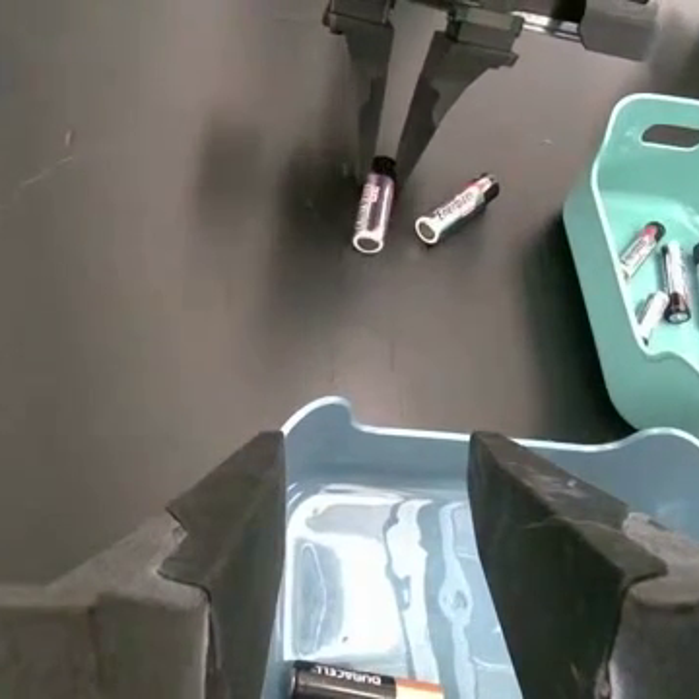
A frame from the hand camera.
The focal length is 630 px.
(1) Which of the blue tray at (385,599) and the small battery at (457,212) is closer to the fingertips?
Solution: The closer one is the blue tray.
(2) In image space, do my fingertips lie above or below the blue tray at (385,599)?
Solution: In the picture, the fingertips are above the blue tray at (385,599).
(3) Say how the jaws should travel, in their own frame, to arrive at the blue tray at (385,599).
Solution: The gripper should go 1.5 centimeters right, 9.9 centimeters down and 7.6 centimeters forward.
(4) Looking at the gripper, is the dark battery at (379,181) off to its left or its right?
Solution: Right, as far as I can tell.
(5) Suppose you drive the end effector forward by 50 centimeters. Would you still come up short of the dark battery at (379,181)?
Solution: No.
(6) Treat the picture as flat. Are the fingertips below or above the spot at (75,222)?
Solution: In the picture, the fingertips are below the spot at (75,222).
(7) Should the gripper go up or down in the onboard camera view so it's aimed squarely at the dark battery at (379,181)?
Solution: Up.
